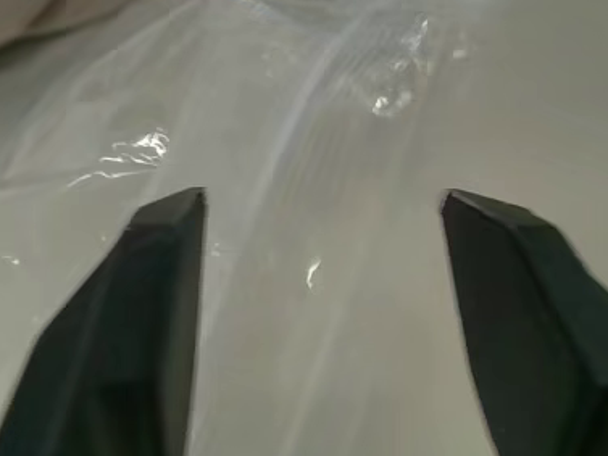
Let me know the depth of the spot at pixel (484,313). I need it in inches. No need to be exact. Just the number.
3
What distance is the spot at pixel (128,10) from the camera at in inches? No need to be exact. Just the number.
8
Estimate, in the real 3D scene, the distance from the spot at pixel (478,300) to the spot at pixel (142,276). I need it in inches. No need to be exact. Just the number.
2
